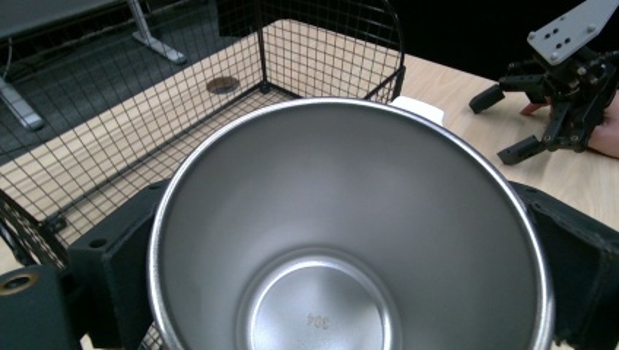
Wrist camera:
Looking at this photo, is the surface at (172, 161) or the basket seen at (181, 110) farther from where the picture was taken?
The basket seen at (181, 110).

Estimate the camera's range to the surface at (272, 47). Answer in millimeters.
Roughly 562 millimeters.

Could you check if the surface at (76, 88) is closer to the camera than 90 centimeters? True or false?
False.

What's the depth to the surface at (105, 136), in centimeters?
Roughly 39.9 centimeters.

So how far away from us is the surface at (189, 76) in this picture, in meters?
Roughly 0.497 meters.

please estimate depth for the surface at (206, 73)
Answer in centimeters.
Roughly 50.1 centimeters.

